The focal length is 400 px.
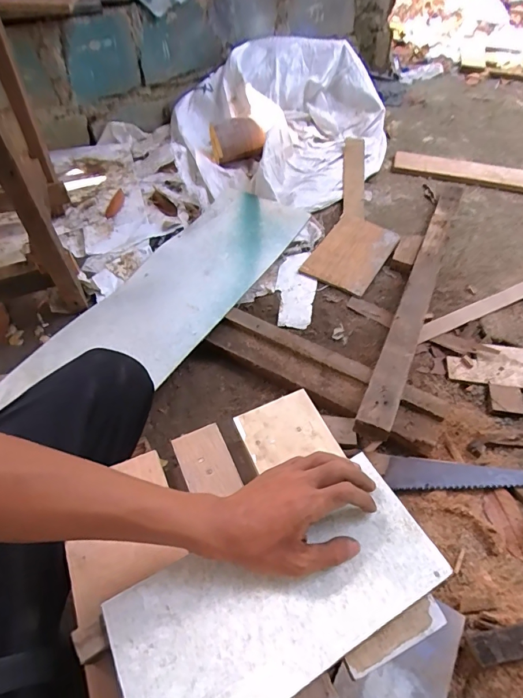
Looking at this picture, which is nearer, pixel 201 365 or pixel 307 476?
pixel 307 476

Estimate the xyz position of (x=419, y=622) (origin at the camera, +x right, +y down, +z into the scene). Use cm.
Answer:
(14.7, 25.2, 37.0)

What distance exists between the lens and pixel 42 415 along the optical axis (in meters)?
0.46

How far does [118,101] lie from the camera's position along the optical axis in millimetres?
1356

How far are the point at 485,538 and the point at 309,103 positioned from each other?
1.42m

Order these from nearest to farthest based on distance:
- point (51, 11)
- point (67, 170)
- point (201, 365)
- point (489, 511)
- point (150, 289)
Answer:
point (489, 511)
point (201, 365)
point (150, 289)
point (51, 11)
point (67, 170)

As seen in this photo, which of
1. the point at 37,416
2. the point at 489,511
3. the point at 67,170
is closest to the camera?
the point at 37,416

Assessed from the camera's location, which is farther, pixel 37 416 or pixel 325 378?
pixel 325 378

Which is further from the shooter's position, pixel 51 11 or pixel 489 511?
pixel 51 11

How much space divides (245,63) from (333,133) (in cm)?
43.0

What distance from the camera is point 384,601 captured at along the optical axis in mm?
345

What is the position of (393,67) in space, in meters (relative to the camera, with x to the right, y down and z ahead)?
(0.633, -1.341, 1.911)

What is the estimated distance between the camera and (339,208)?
1.20m

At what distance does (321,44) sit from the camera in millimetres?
1444

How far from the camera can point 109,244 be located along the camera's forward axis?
3.564ft

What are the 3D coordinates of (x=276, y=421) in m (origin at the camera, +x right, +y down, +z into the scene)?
(0.019, 0.090, 0.497)

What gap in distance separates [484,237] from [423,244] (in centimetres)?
26.0

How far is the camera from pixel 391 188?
1266mm

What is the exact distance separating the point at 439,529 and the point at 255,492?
0.45m

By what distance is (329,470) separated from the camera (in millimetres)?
377

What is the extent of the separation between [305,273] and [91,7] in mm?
1178

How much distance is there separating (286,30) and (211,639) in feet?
6.56

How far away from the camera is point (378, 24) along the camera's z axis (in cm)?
179.6
